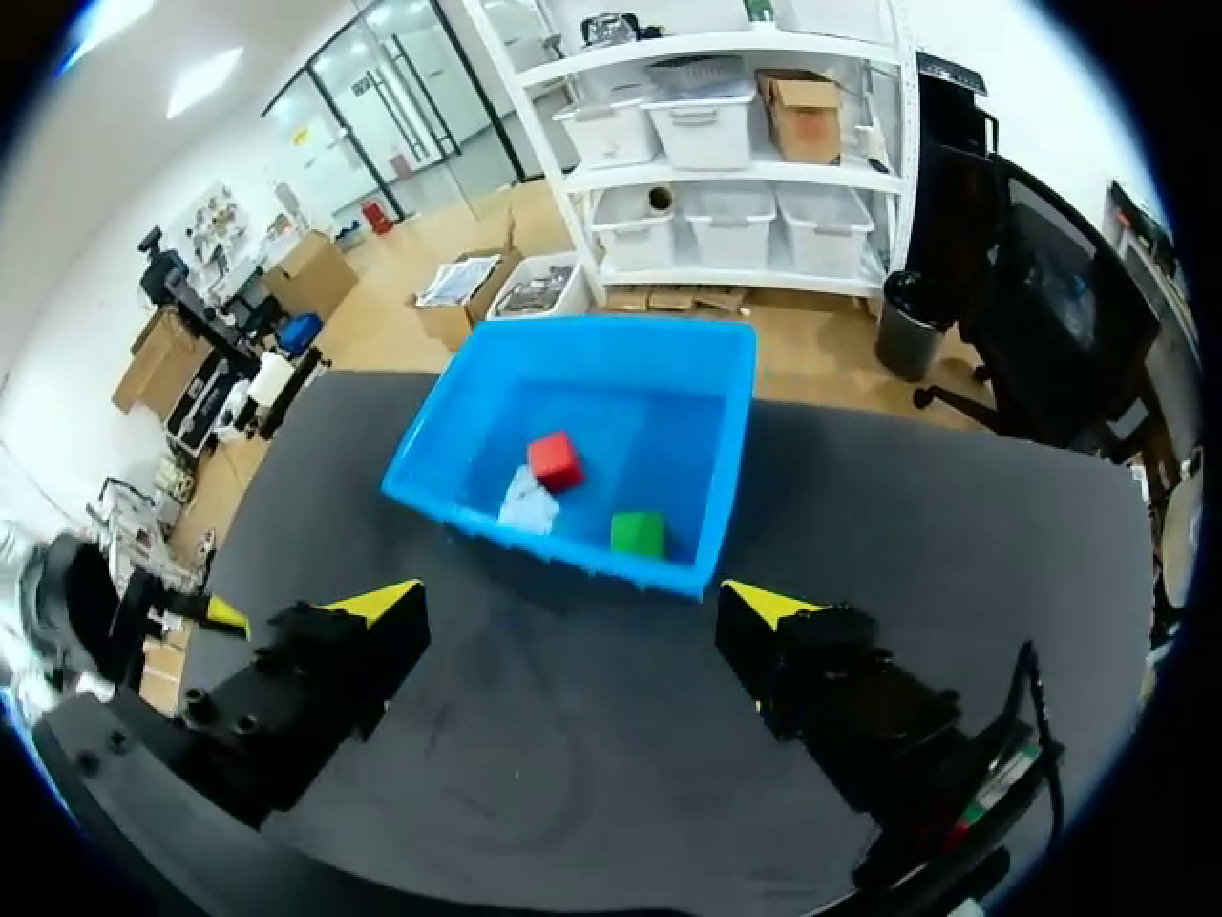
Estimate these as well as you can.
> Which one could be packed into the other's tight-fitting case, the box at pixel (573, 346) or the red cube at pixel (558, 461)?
The red cube.
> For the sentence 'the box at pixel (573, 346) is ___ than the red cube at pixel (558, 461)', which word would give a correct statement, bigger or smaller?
Bigger.
